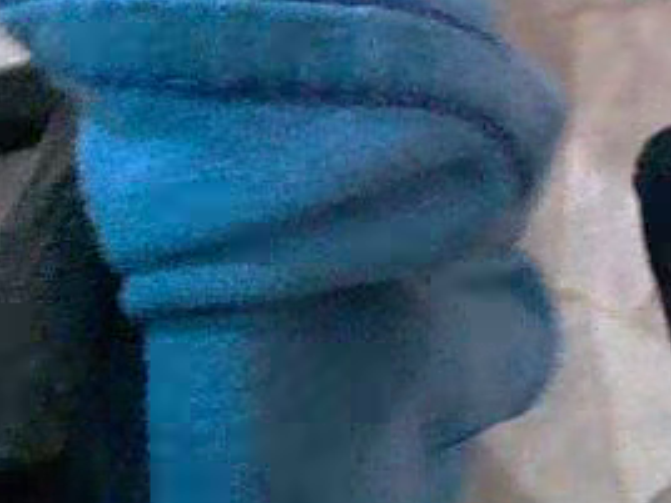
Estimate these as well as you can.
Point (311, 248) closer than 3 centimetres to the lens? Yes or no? no
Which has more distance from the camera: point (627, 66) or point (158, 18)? point (627, 66)
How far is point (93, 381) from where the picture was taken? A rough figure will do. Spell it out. seven centimetres
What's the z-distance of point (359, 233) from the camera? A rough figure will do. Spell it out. seven centimetres
